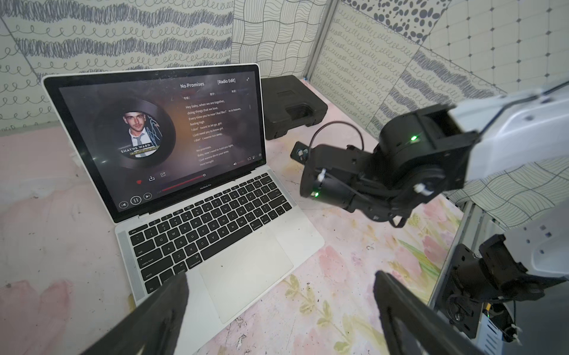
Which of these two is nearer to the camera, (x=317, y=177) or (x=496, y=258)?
(x=317, y=177)

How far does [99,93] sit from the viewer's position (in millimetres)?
261

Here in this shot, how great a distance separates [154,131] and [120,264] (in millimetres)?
194

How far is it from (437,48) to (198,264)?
2.546 ft

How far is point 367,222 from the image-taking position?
1.548 ft

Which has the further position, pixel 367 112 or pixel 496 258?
pixel 367 112

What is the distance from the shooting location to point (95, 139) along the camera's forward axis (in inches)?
10.74

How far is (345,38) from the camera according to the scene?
2.423 ft

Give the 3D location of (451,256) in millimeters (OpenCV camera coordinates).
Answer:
(408, 188, 476)

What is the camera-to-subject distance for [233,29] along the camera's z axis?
55.8cm

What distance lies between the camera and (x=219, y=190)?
40.6 cm

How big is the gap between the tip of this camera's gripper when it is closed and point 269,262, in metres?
0.272

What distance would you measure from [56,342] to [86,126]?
24.8 centimetres

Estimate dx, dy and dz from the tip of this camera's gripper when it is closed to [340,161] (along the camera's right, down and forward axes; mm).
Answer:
(71, -64, 144)

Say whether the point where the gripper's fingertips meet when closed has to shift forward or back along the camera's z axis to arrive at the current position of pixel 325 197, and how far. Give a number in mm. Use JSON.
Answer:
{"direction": "forward", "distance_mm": 157}

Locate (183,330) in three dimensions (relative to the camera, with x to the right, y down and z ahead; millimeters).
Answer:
(-130, 198, 268)

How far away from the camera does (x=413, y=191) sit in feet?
0.683

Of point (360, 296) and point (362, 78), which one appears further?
point (362, 78)

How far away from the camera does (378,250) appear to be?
1.418ft

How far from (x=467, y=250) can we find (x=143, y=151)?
28.46 inches

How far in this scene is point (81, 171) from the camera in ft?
1.189

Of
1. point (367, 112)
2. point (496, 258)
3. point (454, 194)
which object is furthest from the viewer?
point (367, 112)

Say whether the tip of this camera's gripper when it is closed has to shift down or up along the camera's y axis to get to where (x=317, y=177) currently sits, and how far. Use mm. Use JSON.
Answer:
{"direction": "up", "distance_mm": 45}

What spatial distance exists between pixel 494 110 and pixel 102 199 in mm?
491

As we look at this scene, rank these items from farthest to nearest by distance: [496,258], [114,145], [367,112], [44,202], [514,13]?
[367,112], [514,13], [496,258], [44,202], [114,145]

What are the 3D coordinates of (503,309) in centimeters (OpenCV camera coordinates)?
(46.8, 27.0, 41.9)

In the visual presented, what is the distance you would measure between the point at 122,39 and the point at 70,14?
77 millimetres
